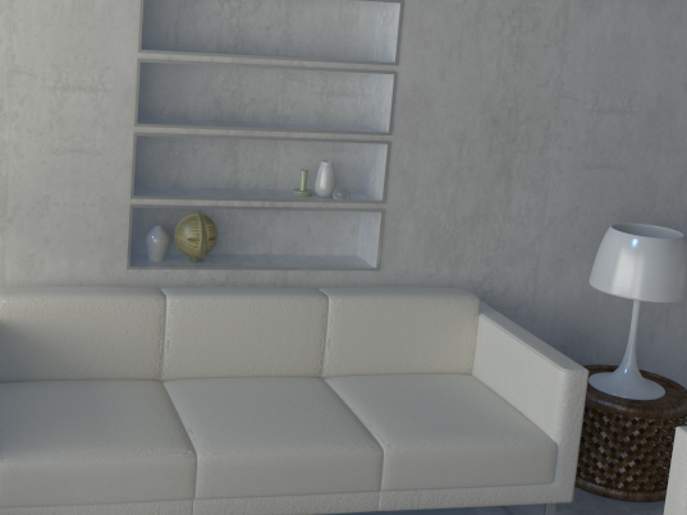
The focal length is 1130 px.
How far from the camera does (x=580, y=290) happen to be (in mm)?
4517

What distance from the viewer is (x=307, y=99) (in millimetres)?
4195

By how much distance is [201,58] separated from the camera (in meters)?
3.81

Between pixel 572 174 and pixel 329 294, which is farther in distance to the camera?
pixel 572 174

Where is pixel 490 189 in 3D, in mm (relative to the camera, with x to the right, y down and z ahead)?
(544, -255, 4286)

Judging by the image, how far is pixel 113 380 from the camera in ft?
12.3

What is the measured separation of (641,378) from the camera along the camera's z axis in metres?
4.24

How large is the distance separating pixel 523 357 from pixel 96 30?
1.78 meters

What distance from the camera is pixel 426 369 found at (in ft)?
13.5

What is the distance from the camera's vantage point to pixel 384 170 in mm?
4141

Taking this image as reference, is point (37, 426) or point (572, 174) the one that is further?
point (572, 174)

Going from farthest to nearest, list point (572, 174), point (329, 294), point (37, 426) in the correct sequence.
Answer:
point (572, 174) > point (329, 294) > point (37, 426)

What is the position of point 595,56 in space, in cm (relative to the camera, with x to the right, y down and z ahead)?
(93, -75, 429)

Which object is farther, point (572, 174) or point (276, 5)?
point (572, 174)

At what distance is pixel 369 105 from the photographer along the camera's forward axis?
4.28 meters

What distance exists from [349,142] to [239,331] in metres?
0.79

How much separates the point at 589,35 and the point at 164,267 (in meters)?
1.78

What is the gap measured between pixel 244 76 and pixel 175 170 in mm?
429

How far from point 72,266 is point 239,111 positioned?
0.84 m

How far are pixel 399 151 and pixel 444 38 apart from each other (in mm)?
433

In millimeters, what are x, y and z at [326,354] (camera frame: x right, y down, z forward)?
(-61, 336, 3985)

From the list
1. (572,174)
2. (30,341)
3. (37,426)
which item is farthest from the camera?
(572,174)

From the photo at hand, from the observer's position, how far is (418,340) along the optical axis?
13.4ft
